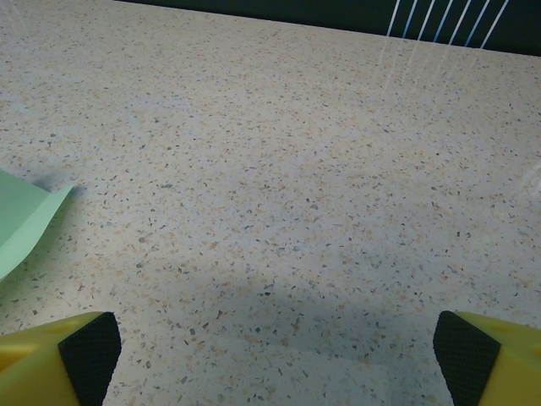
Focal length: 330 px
Query: Find the difference in distance from the camera, the spot at (25, 111) versus the spot at (259, 347). Answer in a sentence.
Result: The spot at (25, 111) is farther from the camera than the spot at (259, 347) by 10.6 centimetres.
Query: Let me know the depth of the spot at (212, 165). Answer in a sentence.
Result: Judging by eye, the spot at (212, 165) is 24.1 centimetres from the camera.
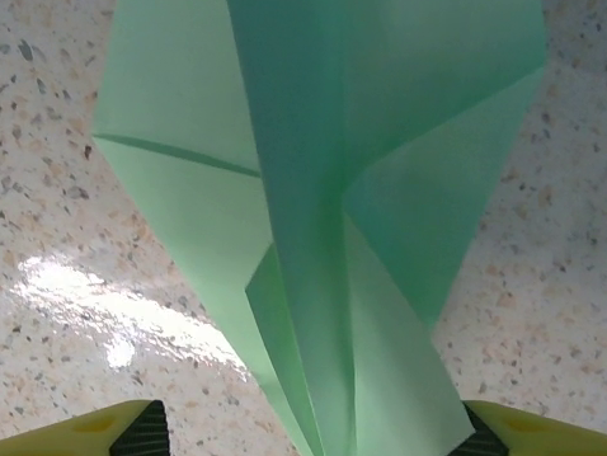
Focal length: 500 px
Query: Let me know the depth of the spot at (521, 164). Answer in a sentence.
Result: Judging by eye, the spot at (521, 164) is 12.7 centimetres from the camera.
